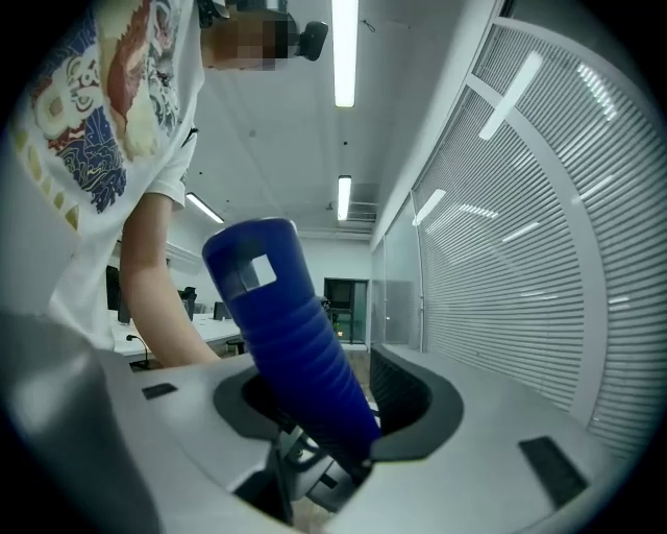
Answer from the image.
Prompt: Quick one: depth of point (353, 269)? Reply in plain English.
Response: Approximately 4.36 m.

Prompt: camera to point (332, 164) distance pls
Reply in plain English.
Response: It's about 2.77 m away.

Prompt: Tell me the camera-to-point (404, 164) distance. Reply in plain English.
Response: The camera is 1.93 m from point (404, 164).

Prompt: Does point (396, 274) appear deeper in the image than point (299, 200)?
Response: nope

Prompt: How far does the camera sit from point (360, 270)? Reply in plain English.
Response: Roughly 4.36 m from the viewpoint.

